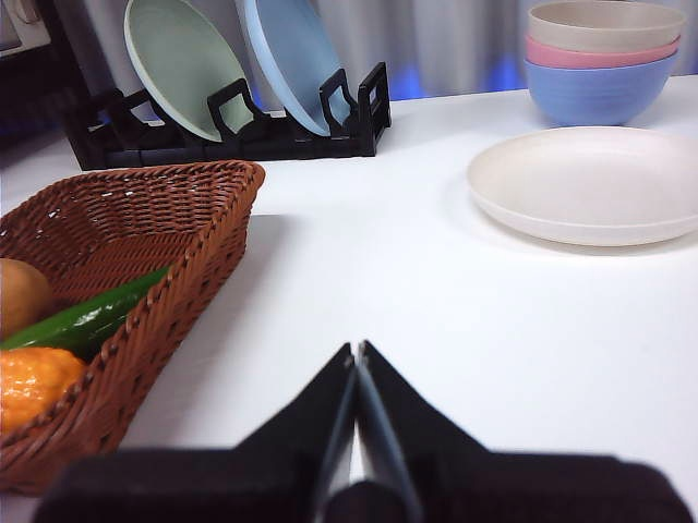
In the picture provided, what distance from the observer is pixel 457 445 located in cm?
8.0

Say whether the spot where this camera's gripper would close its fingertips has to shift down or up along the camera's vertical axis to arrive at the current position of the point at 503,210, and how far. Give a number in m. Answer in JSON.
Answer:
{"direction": "up", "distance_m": 0.063}

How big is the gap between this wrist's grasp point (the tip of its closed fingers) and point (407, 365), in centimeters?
15.9

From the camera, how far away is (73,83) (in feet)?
2.863

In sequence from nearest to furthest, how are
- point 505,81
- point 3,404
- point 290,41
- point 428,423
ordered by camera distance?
point 428,423, point 3,404, point 290,41, point 505,81

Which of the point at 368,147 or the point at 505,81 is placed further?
the point at 505,81

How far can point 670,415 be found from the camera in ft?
0.761

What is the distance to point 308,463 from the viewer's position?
0.067 meters

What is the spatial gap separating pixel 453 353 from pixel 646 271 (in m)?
0.147

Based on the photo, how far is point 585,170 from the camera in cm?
45.6

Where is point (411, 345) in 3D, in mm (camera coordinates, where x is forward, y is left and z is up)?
(300, -33, -53)

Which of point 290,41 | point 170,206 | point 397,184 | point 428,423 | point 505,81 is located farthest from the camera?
point 505,81

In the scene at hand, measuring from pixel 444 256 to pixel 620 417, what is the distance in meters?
0.174

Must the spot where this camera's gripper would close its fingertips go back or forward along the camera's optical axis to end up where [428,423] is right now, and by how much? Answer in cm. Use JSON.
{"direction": "back", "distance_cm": 4.6}

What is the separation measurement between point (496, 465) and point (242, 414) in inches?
9.36

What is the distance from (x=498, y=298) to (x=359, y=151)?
322 mm

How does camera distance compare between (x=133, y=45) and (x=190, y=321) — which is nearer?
(x=190, y=321)

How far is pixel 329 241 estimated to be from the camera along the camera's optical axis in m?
0.428

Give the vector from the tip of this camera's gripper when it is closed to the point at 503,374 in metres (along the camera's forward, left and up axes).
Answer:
(0.136, -0.080, -0.037)

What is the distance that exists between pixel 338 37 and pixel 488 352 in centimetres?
62.2

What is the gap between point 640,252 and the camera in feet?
1.134

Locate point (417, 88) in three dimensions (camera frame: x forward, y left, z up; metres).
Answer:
(0.806, -0.097, 0.281)

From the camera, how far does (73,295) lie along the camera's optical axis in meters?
0.380

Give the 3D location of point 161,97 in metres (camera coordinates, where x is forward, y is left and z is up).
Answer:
(0.580, 0.230, 0.191)

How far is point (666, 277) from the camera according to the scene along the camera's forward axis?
31.8cm

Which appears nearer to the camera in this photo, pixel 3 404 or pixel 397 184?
pixel 3 404

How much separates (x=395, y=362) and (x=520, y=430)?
0.080 m
